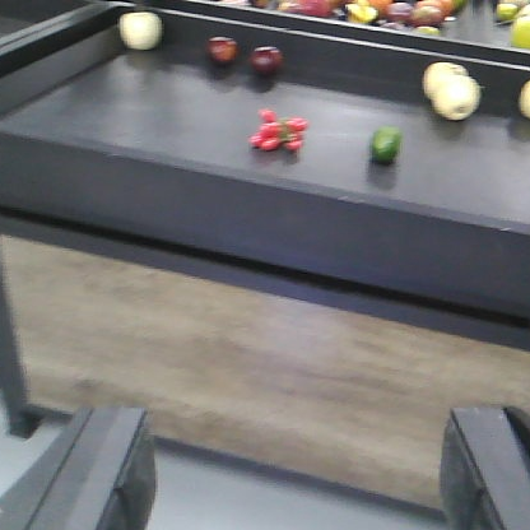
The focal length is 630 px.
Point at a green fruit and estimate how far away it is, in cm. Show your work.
Position in the image: (385, 145)
Endpoints: (381, 164), (389, 127)
Size in the image = sqrt((389 - 381)^2 + (164 - 127)^2) = 38 px
Physical size ≈ 6.1 cm
Distance = focal length * physical size / size in the image = 630 * 6.1 / 38 = 101.1 cm
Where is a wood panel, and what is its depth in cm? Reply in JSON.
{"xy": [270, 357], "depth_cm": 104.0}
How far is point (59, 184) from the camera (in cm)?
85.6
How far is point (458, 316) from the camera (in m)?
0.91
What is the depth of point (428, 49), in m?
1.42
